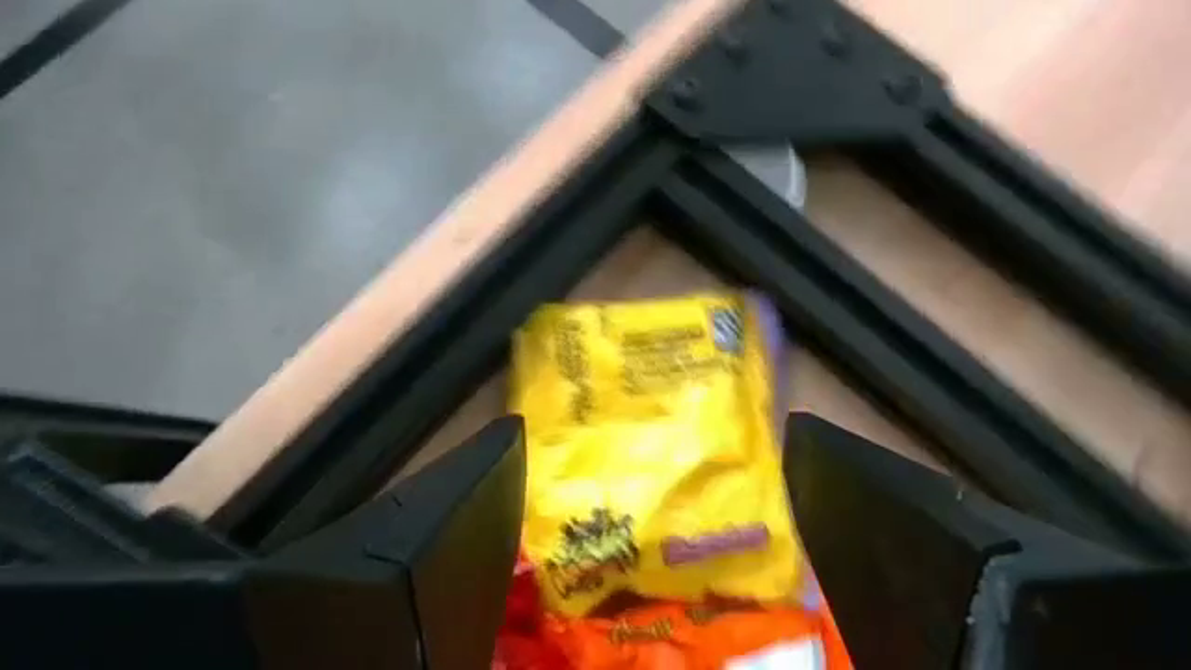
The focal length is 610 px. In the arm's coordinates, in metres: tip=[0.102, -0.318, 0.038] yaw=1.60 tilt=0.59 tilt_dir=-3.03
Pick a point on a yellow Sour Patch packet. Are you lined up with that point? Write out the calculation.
Yellow Sour Patch packet: pixel (659, 522)
Going straight down, the gripper lands at: (659, 447)
Gap right in the image ~ 0.000 m
Gap up in the image ~ -0.016 m
Image right, in the arm's axes = (cos(yaw), sin(yaw)) = (cos(1.60), sin(1.60)) = (-0.029, 1.000)
Image up, in the arm's axes = (-sin(yaw), cos(yaw)) = (-1.000, -0.029)
Move = gap right * image right + gap up * image up = 0.000 * (-0.029, 1.000) + (-0.016) * (-1.000, -0.029) = (0.016, 0.000) m
Goal = tip + move = (0.102, -0.318) + (0.016, 0.000) = (0.118, -0.318) m
Length of the move = sqrt(0.016**2 + 0.000**2) = 0.016 m
Lined up (within 0.02 m)? 0.016 < 0.02, so yes
